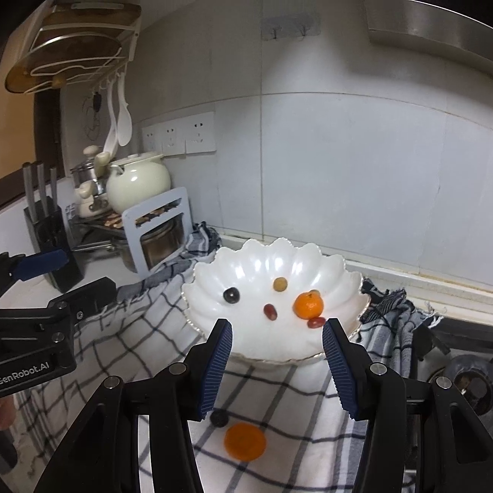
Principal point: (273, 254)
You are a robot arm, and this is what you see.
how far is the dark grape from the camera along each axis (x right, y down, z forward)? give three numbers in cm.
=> [-7.8, 5.9, 39.1]
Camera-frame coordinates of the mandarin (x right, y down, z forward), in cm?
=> [4.8, 7.0, 35.6]
